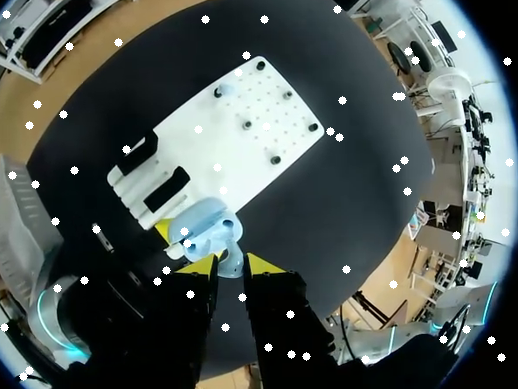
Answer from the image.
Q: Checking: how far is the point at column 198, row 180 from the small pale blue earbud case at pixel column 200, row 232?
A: 0.118 m.
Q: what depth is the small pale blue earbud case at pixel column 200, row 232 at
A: 0.126 m.
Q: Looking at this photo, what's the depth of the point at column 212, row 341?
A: 0.262 m.
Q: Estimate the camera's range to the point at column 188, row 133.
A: 0.220 m.
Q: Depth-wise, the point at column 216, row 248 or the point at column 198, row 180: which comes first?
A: The point at column 216, row 248.
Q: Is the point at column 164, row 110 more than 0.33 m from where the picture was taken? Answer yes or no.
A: No.
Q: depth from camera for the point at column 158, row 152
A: 0.212 m.
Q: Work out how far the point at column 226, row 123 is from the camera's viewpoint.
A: 0.230 m.
